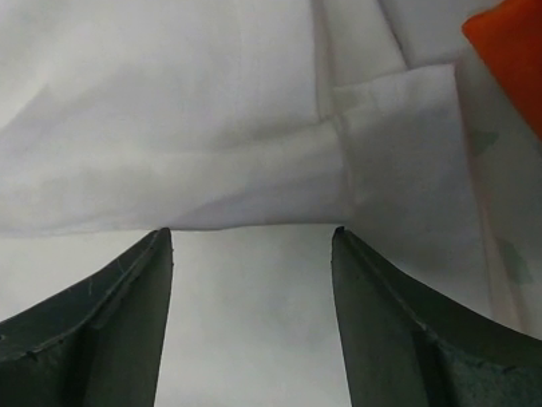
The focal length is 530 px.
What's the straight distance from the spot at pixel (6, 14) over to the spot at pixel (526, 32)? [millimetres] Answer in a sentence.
As the crow flies, the spot at pixel (6, 14) to the spot at pixel (526, 32) is 146 mm.
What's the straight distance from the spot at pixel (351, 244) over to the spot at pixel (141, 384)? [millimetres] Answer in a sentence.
As the crow flies, the spot at pixel (351, 244) to the spot at pixel (141, 384) is 59 mm.
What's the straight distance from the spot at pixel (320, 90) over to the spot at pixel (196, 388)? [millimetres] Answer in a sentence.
As the crow flies, the spot at pixel (320, 90) to the spot at pixel (196, 388) is 143 mm.
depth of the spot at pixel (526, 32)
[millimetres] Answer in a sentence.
Seen from the camera, the spot at pixel (526, 32) lies at a depth of 106 mm.
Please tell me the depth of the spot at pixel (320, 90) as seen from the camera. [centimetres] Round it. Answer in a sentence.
In this image, the depth of the spot at pixel (320, 90) is roughly 14 cm.
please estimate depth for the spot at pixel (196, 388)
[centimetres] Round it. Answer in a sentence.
The z-distance from the camera to the spot at pixel (196, 388) is 22 cm.
